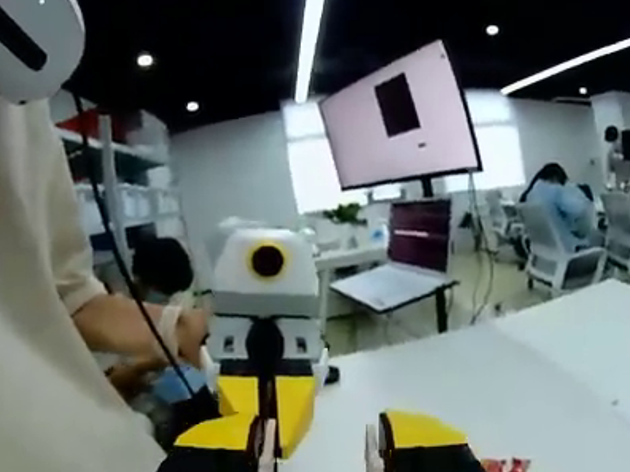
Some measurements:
Query: As seen in the photo, which lies farther from the camera: the spot at pixel x=228, y=204 or the spot at pixel x=436, y=236?
Result: Probably the spot at pixel x=228, y=204.
Query: i need the depth for the spot at pixel x=120, y=147
In cm, please.
Result: The spot at pixel x=120, y=147 sits about 202.7 cm away.
Query: Estimate the distance between the camera and the spot at pixel x=393, y=215. In cm, please.
Result: Maybe 120.0 cm.
